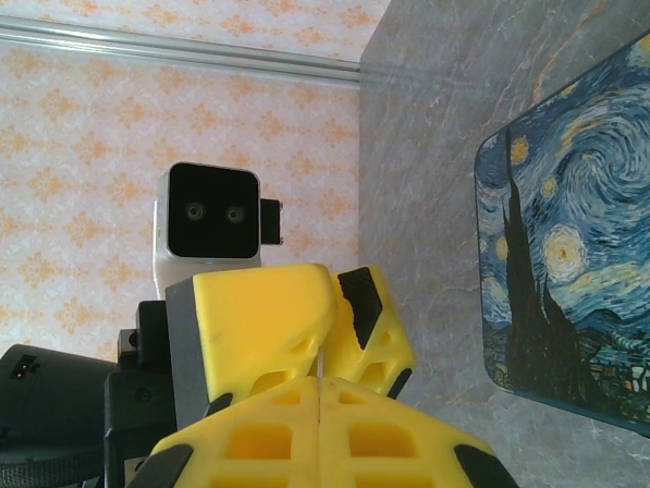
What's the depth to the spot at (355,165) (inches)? approx. 32.2 inches
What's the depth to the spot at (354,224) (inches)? approx. 31.6 inches
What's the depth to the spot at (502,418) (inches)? approx. 12.7 inches
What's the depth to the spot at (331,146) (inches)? approx. 31.9 inches
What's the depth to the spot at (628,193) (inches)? approx. 5.5 inches
